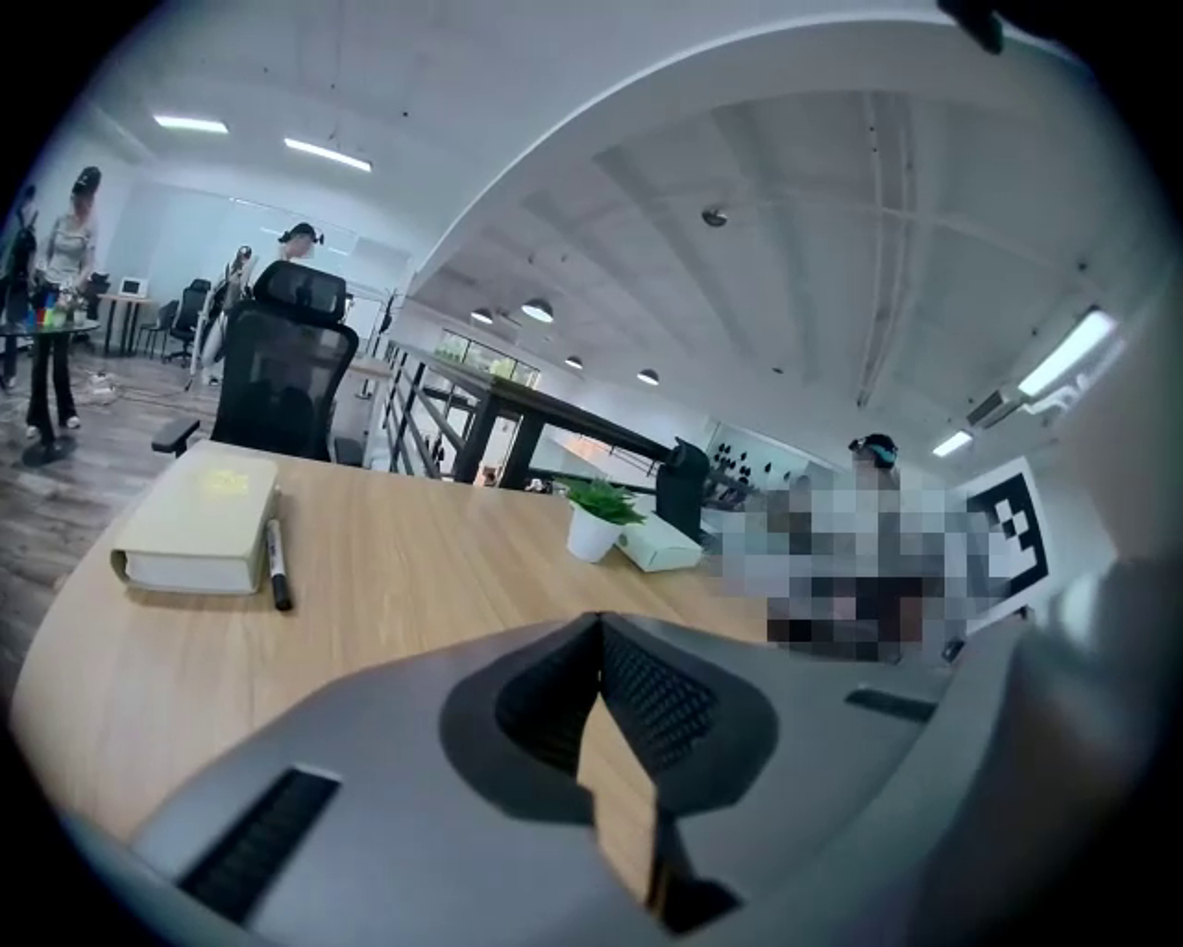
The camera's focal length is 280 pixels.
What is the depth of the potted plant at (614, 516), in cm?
52.7
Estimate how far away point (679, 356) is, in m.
6.139
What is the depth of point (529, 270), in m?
4.686
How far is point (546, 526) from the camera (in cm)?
59.6
